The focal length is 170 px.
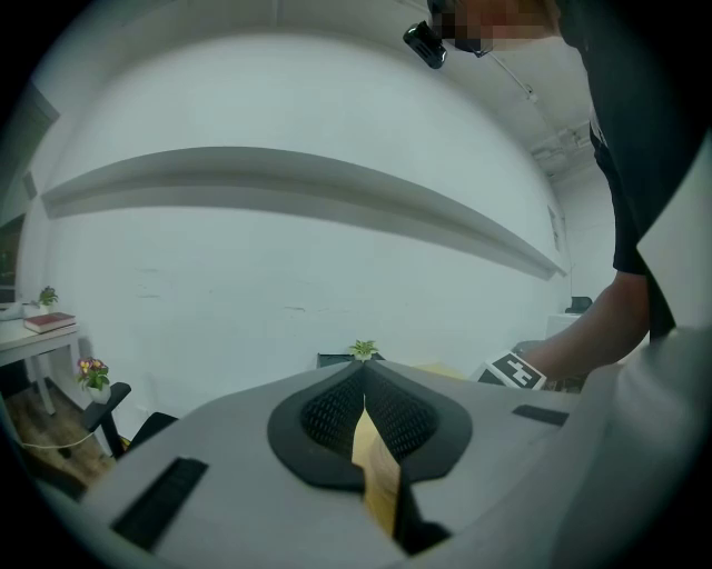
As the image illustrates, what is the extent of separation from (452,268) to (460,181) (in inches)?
17.10

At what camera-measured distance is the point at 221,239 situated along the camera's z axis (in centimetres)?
49.2

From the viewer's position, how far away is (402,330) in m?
0.70

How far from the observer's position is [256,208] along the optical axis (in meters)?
0.54

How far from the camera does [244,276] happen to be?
0.52 m

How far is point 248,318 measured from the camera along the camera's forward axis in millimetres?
516

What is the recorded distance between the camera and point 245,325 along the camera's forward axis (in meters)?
0.51

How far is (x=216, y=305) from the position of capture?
47.9cm

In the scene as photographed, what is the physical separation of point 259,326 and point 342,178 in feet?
2.03

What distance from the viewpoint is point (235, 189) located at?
0.51m

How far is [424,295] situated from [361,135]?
2.351ft

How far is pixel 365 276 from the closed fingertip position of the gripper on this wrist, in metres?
0.56

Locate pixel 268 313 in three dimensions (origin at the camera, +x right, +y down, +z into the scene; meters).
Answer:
(-0.311, 0.108, 0.540)

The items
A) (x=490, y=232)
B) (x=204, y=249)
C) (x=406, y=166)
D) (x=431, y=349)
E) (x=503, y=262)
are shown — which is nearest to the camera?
(x=204, y=249)

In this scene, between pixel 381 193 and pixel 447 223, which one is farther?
pixel 447 223

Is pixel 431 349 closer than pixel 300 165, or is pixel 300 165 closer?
pixel 300 165

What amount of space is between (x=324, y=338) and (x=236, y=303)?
1.105 ft

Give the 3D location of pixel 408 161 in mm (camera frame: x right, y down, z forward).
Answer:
(201, -481, 564)

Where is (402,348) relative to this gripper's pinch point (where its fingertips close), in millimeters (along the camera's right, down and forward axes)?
(186, 234, 585)

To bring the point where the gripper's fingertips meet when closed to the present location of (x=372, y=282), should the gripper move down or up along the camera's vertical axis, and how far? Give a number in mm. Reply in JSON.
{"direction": "up", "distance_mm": 54}

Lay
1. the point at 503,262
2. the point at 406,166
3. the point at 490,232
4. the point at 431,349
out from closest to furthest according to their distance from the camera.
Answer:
the point at 406,166 → the point at 431,349 → the point at 490,232 → the point at 503,262

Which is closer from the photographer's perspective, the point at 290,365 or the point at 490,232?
the point at 290,365

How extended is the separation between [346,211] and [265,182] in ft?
1.13

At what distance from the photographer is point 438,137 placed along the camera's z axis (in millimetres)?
645

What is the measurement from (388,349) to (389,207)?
625 millimetres

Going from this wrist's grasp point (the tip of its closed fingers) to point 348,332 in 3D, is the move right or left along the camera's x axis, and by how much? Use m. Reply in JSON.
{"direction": "left", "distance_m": 0.043}

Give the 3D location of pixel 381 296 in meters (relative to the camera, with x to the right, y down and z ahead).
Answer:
(0.094, 0.053, 0.674)
